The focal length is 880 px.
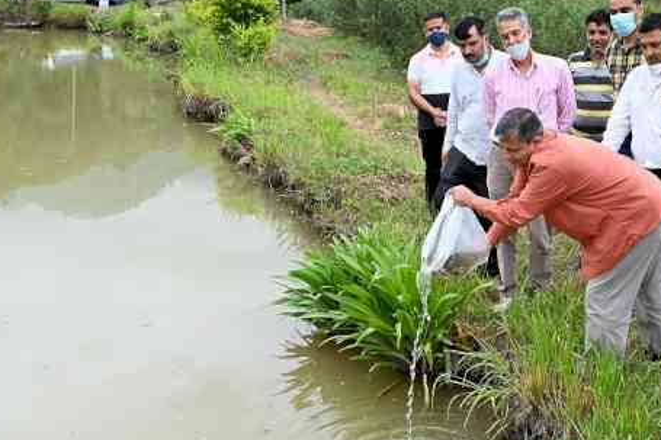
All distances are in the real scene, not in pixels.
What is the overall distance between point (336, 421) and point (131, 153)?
692 centimetres

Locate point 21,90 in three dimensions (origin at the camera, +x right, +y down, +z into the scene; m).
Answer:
(-5.08, -2.12, 15.16)

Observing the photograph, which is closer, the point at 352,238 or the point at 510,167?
the point at 510,167

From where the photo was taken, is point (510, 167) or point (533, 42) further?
point (533, 42)

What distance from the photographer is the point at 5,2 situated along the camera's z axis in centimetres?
2599

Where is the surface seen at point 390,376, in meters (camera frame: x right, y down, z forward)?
(0.33, 0.87, 4.80)

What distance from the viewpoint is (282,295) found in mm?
6057

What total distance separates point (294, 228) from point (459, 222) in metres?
3.75

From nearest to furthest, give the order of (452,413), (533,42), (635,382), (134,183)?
(635,382), (452,413), (134,183), (533,42)

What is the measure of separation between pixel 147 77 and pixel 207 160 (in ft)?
21.6

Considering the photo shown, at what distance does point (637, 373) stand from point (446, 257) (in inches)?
39.0

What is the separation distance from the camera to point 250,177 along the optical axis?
9.27m

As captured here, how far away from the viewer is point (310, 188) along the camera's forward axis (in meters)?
7.75

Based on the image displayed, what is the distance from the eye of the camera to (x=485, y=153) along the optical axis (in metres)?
4.96

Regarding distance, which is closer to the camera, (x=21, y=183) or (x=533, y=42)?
(x=21, y=183)

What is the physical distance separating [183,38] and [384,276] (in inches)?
538

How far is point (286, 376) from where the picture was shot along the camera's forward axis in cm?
494

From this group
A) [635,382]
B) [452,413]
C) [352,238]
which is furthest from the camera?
[352,238]

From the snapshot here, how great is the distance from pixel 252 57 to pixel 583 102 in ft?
33.4

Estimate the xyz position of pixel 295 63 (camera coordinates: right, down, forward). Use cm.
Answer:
(-59, -270, 1539)

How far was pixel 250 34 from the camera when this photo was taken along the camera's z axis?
1454 cm

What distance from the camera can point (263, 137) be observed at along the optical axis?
30.7 ft

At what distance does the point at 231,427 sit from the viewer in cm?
442
